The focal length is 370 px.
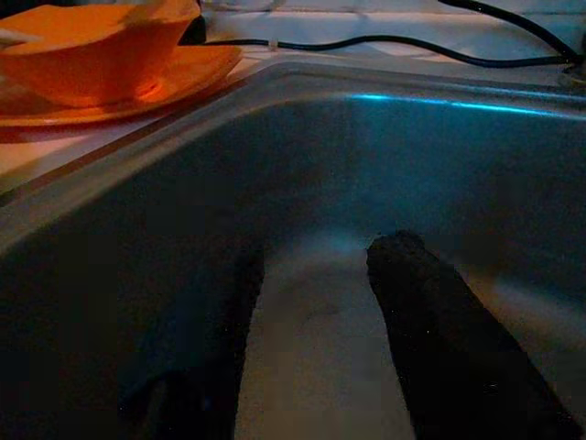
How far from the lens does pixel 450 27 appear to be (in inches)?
12.57

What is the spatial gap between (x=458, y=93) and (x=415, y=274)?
9.55 inches

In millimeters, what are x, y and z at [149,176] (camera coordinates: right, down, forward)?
(-94, -25, 241)

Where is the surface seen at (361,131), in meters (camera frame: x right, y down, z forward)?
(0.056, -0.069, 0.306)

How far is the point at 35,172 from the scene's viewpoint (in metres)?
0.227

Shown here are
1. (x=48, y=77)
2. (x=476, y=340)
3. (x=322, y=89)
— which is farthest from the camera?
(x=322, y=89)

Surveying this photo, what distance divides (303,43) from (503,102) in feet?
0.732

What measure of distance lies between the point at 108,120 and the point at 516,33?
0.329m

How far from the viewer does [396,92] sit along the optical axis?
29.1 centimetres

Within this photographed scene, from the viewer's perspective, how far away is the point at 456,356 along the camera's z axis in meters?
0.061

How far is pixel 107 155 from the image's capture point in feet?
0.787

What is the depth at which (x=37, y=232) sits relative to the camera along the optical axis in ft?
0.618

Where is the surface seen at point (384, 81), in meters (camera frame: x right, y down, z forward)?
(0.075, -0.110, 0.305)

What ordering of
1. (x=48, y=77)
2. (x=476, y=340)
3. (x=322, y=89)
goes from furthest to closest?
(x=322, y=89), (x=48, y=77), (x=476, y=340)

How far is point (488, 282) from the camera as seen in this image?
0.320 meters

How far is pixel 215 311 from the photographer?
0.066 metres

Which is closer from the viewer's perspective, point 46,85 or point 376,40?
point 46,85

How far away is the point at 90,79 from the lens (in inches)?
10.62

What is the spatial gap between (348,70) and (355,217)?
133 millimetres

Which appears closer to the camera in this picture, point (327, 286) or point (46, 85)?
point (46, 85)

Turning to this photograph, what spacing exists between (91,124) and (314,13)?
247mm

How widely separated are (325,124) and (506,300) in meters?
0.215

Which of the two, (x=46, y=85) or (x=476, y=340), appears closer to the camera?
(x=476, y=340)
